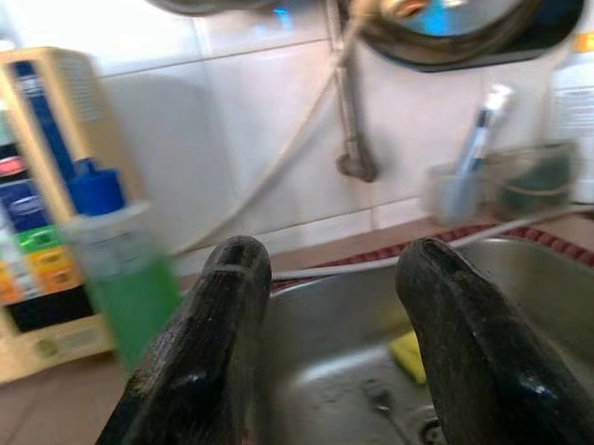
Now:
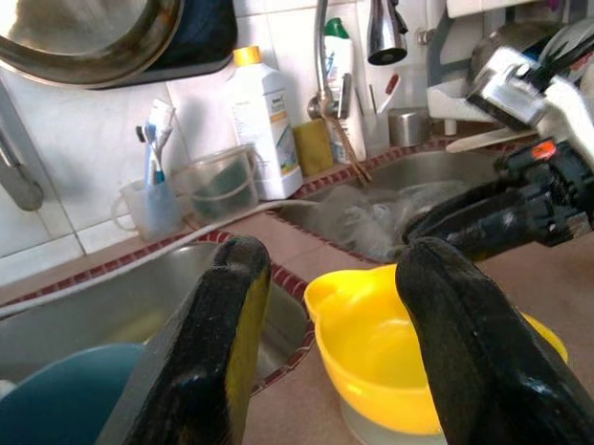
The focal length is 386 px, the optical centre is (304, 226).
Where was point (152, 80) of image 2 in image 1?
[477, 65]
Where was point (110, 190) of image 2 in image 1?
[415, 170]
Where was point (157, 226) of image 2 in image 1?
[455, 212]
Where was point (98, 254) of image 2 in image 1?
[388, 231]
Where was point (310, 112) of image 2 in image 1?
out of view
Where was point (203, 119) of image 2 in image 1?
[509, 108]
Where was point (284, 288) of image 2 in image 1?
out of view
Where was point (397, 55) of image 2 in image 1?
out of view
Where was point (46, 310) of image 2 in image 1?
[361, 276]
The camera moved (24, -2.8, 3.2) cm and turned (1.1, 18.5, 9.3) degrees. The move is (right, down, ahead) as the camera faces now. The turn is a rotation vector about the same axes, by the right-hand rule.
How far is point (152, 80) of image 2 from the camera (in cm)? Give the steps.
In image 1: (477, 65)
Lens distortion: small
Corrected for the turn = (477, 65) rotated by (-1.1, -18.5, -9.3) degrees = (317, 71)
Shift in x = 317 − 152 = 165 px
Pixels from centre = 317 − 304 = 13 px
Depth = (focal length × move right − pixels from centre × move ahead) / shift = (386 × 24 − 13 × 3.2) / 165 = (9264 − 41.6) / 165 = 9222.4 / 165 = 55.9 cm
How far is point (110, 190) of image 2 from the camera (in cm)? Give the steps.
In image 1: (415, 170)
Lens distortion: small
Corrected for the turn = (415, 170) rotated by (-1.1, -18.5, -9.3) degrees = (278, 173)
Shift in x = 278 − 110 = 168 px
Pixels from centre = 278 − 304 = -26 px
Depth = (focal length × move right − pixels from centre × move ahead) / shift = (386 × 24 − (-26) × 3.2) / 168 = (9264 − (-83.2)) / 168 = 9347.2 / 168 = 55.6 cm
